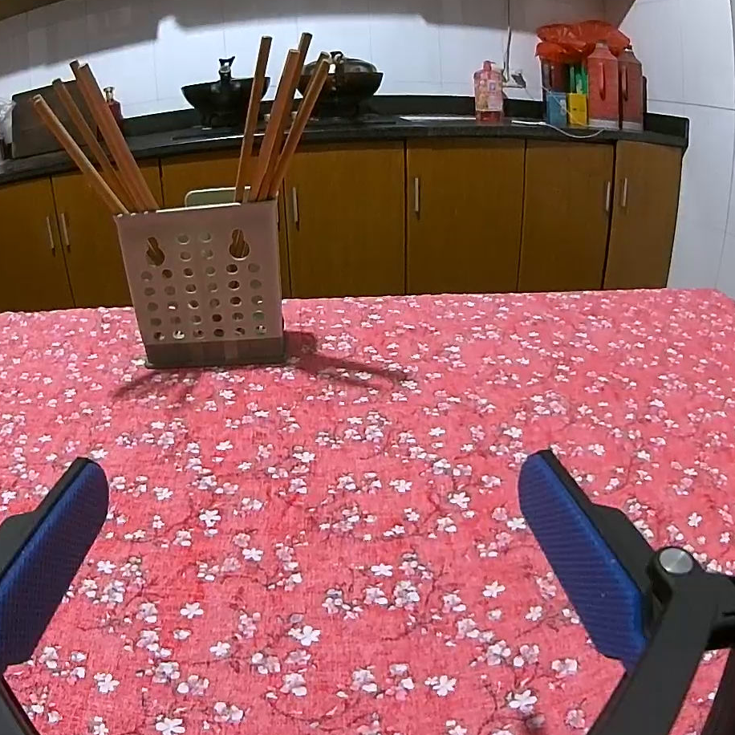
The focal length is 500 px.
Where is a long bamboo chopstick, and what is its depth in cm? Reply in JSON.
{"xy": [277, 173], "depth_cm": 36.2}
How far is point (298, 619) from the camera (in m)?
0.202
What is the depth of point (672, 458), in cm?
26.8
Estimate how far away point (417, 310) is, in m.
0.519
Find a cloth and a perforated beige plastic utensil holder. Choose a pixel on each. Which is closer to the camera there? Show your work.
Cloth: at (317, 615), depth ≈ 20.4 cm
Perforated beige plastic utensil holder: at (201, 271), depth ≈ 39.4 cm
Comparison: 20.4 < 39.4
Closer: cloth
